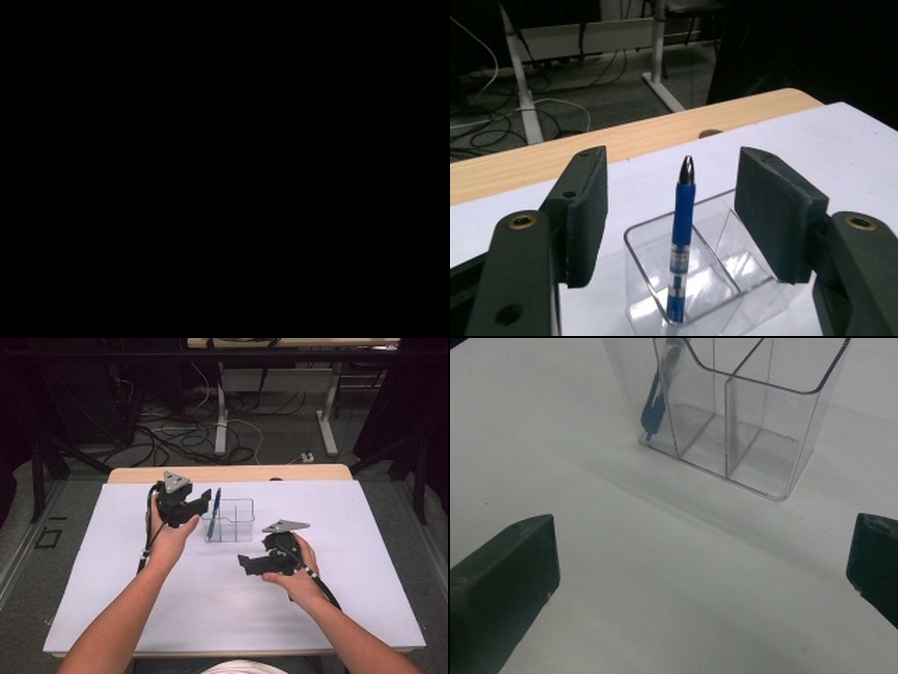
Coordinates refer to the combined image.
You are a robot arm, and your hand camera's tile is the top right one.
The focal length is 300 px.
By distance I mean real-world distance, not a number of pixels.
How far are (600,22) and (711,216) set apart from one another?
147.9 centimetres

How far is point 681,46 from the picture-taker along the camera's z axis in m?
2.284

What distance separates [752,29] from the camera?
1.219 meters

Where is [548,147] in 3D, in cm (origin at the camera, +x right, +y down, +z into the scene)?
(-17.2, -2.8, 40.4)

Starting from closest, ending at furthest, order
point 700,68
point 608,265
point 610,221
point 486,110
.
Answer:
point 608,265, point 610,221, point 486,110, point 700,68

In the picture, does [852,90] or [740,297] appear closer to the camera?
[740,297]

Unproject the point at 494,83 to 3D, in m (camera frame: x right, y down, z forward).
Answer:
(-1.035, -0.488, 1.667)

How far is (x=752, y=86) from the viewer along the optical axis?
1379mm

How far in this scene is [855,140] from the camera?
1.472 ft

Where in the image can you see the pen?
(684, 238)

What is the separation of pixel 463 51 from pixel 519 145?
2.544 feet

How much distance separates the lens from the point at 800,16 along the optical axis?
112.2cm

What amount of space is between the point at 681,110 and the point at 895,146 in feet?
3.953

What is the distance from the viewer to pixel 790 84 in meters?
1.306

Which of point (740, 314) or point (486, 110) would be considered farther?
point (486, 110)

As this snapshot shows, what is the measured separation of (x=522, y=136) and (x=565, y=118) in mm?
228

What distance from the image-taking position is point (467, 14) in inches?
59.11

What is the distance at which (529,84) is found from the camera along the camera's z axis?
167.6cm

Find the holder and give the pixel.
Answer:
[719,280]
